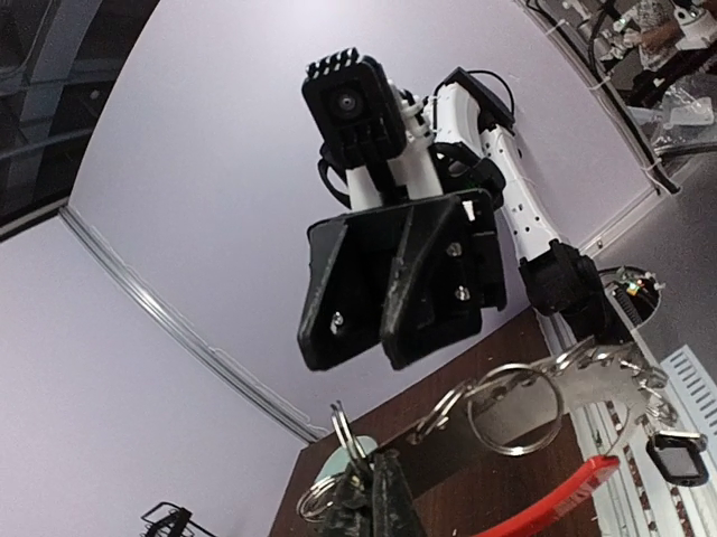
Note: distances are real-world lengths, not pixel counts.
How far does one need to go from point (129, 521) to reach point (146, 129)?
794 mm

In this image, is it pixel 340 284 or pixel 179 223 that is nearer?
pixel 340 284

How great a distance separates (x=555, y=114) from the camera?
1.737 feet

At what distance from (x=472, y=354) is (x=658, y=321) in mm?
357

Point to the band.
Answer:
(605, 386)

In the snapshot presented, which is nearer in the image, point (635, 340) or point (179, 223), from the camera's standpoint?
point (635, 340)

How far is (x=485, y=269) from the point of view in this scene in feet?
0.613

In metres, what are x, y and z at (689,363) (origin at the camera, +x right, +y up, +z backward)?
(0.344, -0.090, -0.298)

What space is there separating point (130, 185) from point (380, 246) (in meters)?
0.797

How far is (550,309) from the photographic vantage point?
1.362 ft

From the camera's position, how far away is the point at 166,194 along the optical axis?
0.720 metres

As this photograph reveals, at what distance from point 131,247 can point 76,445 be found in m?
0.488

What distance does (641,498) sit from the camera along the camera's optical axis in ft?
0.813

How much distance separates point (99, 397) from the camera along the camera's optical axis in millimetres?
634

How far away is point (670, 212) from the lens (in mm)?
462

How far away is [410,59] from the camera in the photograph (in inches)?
20.99

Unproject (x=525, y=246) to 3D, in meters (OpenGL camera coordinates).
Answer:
(0.190, 0.040, -0.430)
